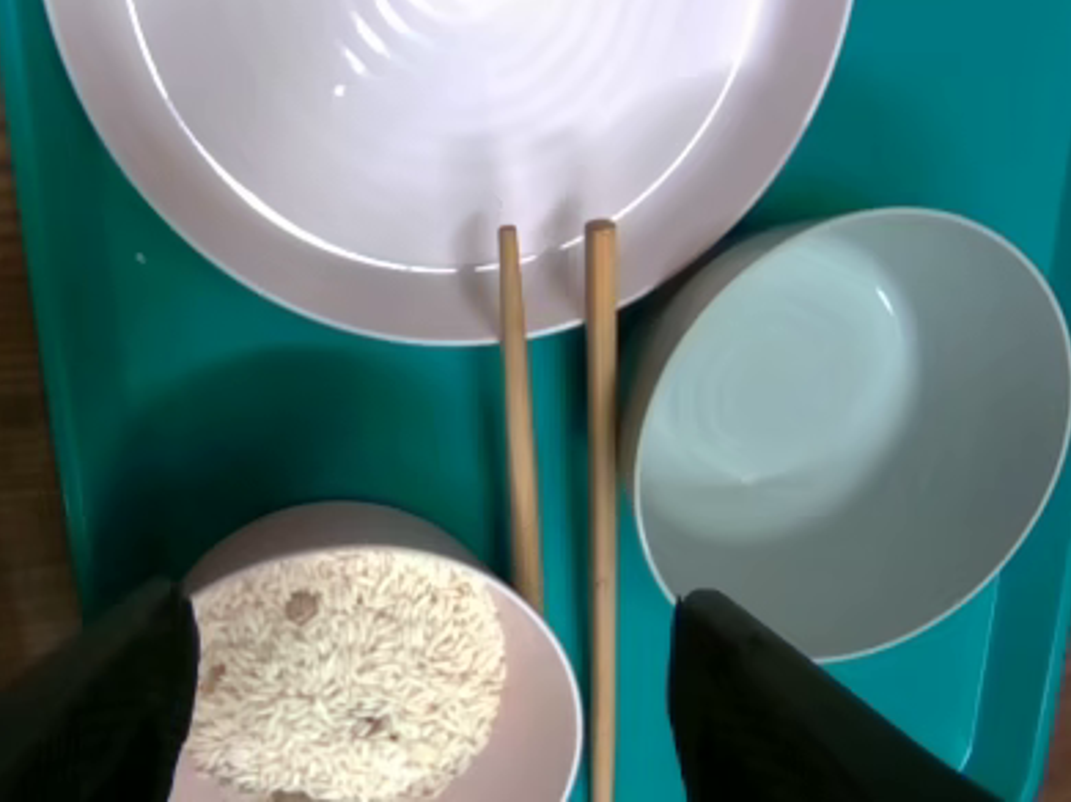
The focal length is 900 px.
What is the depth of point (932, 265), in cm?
22.8
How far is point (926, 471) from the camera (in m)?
0.26
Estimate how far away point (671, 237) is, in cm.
22.5
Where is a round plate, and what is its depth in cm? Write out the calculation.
Position in the image: (438, 28)
Edge pixels: (72, 78), (827, 78)
Apparent span = 827 − 72 = 755 px
Real span ≈ 17.5 cm
Distance from the camera = focal length × real span / apparent span = 900 × 17.5 / 755 = 20.9 cm
